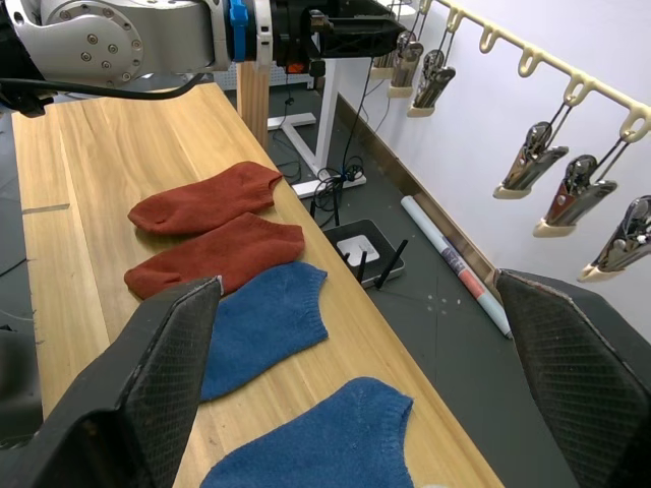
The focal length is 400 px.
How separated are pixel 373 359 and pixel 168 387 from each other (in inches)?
13.04

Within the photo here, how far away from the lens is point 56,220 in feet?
1.47

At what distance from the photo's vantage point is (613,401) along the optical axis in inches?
2.50

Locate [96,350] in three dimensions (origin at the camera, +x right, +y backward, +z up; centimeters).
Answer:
(-20.5, -34.9, -9.8)

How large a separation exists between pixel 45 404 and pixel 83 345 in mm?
54

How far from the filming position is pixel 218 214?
1.575 ft

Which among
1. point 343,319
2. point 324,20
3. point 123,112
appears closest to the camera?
point 324,20

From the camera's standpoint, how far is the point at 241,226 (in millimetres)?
467

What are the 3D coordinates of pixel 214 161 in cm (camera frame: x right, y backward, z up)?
(-15.9, -56.1, 11.2)

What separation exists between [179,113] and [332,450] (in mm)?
543

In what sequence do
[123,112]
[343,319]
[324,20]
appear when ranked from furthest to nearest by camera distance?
[123,112]
[343,319]
[324,20]

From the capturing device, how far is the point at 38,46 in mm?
241

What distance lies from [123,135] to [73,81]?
33.4 cm

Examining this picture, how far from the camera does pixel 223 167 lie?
554 millimetres

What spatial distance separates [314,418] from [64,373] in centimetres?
21.5

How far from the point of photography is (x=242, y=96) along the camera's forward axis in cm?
63.6

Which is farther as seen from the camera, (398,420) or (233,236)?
(233,236)

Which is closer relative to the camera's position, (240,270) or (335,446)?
(335,446)

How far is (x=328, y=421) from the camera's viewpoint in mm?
330

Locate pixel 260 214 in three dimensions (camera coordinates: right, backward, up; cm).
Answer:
(-8.2, -50.0, 3.3)

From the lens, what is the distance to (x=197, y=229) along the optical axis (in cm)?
45.5

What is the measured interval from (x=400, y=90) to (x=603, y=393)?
322mm
